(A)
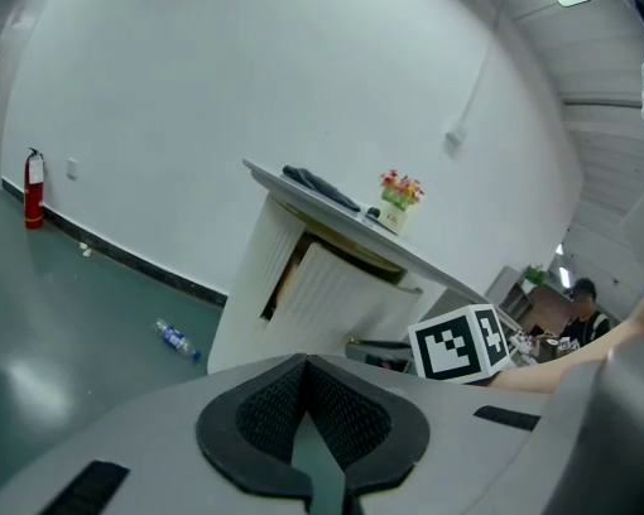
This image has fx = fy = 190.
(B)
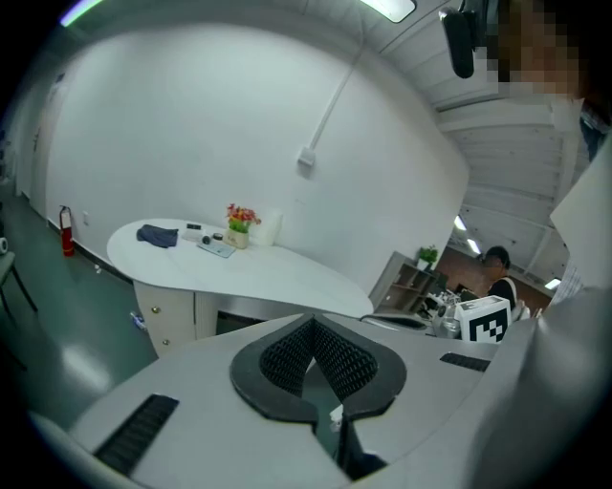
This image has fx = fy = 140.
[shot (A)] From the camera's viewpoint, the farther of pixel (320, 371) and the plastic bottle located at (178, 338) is the plastic bottle located at (178, 338).
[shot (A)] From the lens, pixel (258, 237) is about 39.9cm away.
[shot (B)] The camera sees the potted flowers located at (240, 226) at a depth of 63.4cm.
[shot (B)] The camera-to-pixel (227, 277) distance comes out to 43.4cm.
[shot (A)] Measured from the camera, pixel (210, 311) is 84.2cm away.
